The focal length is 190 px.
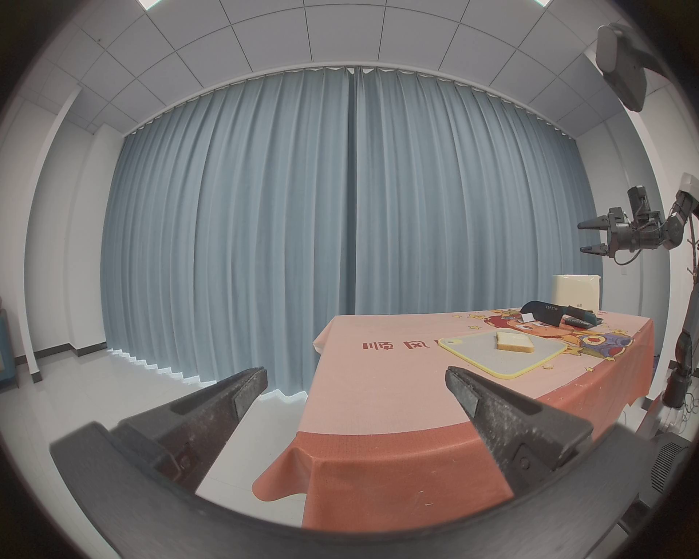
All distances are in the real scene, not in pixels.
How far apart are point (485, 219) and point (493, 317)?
0.989 m

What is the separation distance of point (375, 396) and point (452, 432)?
0.333 ft

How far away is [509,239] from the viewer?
1.208 meters

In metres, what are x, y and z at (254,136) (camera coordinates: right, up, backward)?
(-0.731, 1.103, -1.167)

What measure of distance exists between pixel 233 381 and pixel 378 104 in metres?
1.846

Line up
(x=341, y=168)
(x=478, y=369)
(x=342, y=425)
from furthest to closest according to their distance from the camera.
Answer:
(x=341, y=168) > (x=478, y=369) > (x=342, y=425)

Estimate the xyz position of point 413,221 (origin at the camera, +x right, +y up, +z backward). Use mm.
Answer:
(434, 384, -1206)

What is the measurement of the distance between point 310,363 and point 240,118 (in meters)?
2.044

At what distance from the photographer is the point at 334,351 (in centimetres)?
36.4

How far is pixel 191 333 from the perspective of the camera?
46.68 inches

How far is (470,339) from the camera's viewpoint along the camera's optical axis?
1.255ft

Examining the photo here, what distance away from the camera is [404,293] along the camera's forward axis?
1.257 meters

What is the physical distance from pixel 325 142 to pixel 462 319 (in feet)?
4.537

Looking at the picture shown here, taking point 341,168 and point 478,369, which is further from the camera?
point 341,168

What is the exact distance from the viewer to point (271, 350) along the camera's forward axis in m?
1.226

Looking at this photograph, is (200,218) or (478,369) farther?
(200,218)

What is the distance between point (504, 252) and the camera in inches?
47.98

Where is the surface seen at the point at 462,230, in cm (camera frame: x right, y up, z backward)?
(81.0, 33.8, -120.8)

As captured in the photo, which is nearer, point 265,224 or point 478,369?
point 478,369

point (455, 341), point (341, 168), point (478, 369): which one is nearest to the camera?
point (478, 369)

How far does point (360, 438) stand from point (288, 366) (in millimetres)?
1217

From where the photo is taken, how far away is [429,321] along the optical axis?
0.580 metres

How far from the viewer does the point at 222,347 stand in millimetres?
1193
